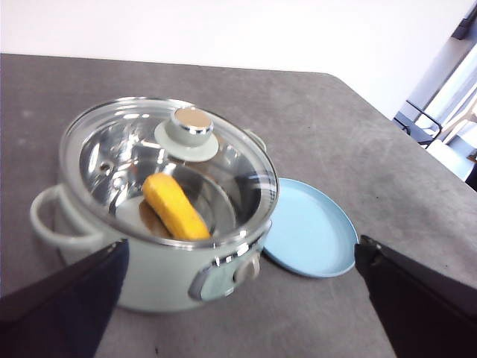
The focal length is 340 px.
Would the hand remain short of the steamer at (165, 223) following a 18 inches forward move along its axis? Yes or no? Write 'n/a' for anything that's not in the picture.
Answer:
no
